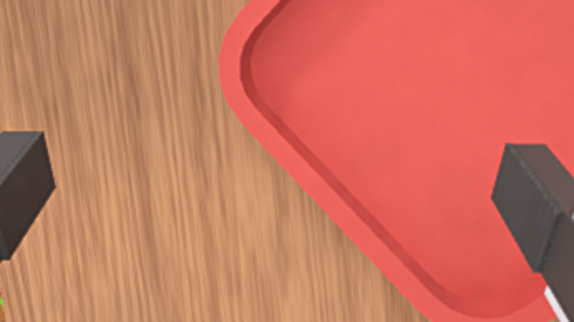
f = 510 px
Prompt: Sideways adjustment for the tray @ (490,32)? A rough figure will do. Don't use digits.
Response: right sixty-four millimetres

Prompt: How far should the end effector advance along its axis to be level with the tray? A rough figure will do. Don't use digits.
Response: forty-four millimetres

